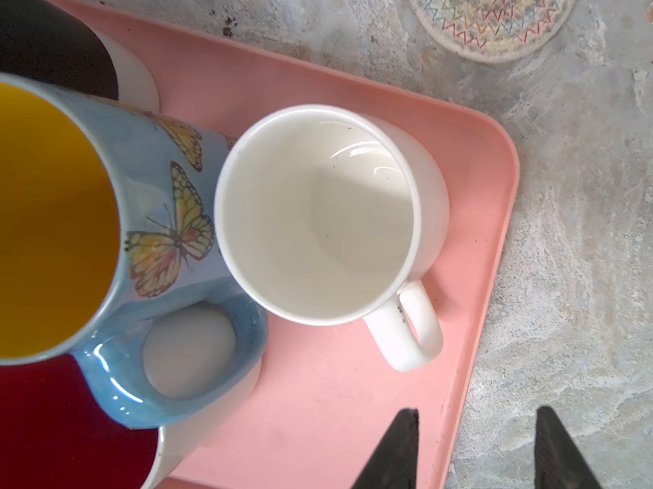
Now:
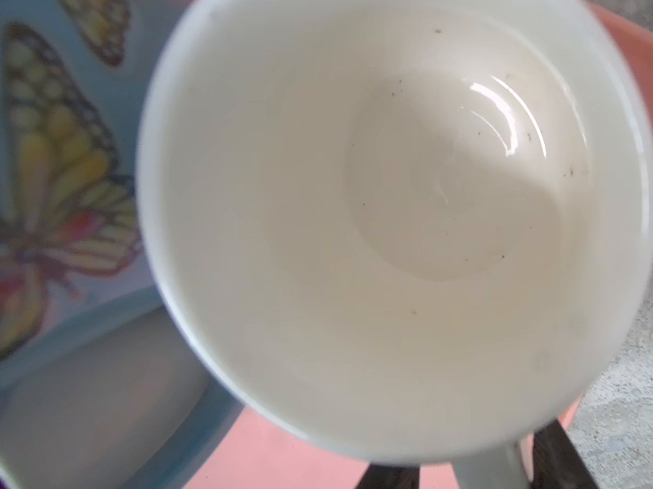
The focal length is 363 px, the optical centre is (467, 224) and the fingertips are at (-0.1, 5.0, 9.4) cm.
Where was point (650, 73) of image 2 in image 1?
[484, 131]
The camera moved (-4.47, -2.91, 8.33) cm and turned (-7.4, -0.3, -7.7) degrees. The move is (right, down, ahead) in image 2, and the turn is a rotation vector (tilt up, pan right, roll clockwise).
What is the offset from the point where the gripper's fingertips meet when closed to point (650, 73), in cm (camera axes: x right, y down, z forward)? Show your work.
Same point in image 1: (484, 131)
Lens distortion: small
Without the rotation = (484, 131) rotated by (7.4, 0.3, 7.7) degrees = (503, 83)
Parallax in x = 503 − 650 = -147 px
Pixels from centre = 503 − 467 = 36 px
Depth = (focal length × move right − pixels from centre × move ahead) ÷ parallax = (363 × (-4.47) − 36 × 8.33) ÷ (-147) = (-1622.61 − 299.88) ÷ (-147) = -1922.49 ÷ (-147) = 13.1 cm
Right of the camera ≈ 6.6 cm
Down from the camera ≈ -5.1 cm
Offset = (right, down, depth) − fingertips = (6.6, -5.1, 13.1) − (-0.1, 5.0, 9.4) = (6.7, -10.1, 3.7) cm
Between the fingers? no
